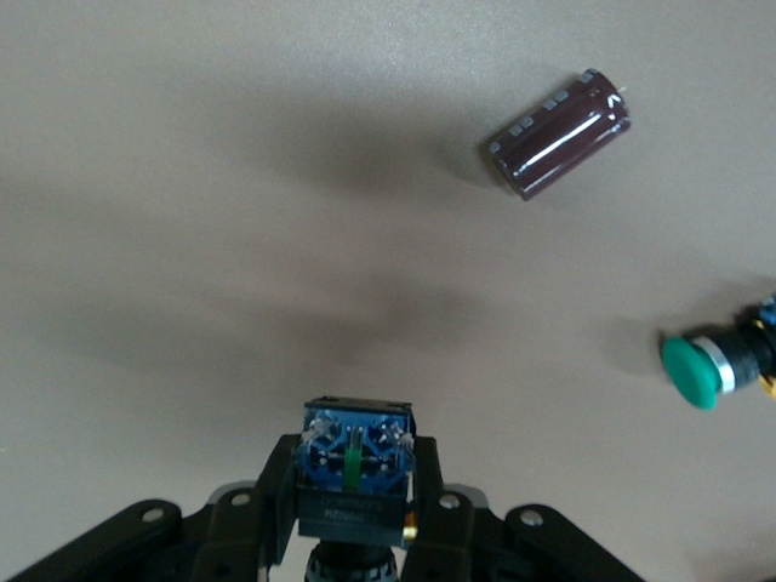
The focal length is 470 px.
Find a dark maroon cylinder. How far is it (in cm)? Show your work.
Pixel: (560, 135)
Edge pixels: (537, 106), (578, 163)
Size in the image = √((578 - 537)² + (163 - 106)²) = 70 px
True size ≈ 2.9 cm
Distance from the camera = focal length × true size / size in the image = 470 × 2.9 / 70 = 19.5 cm
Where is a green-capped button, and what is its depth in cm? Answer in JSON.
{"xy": [697, 370], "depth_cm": 23.0}
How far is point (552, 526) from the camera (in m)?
0.105
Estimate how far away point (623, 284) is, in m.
0.240
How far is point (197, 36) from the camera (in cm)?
20.3
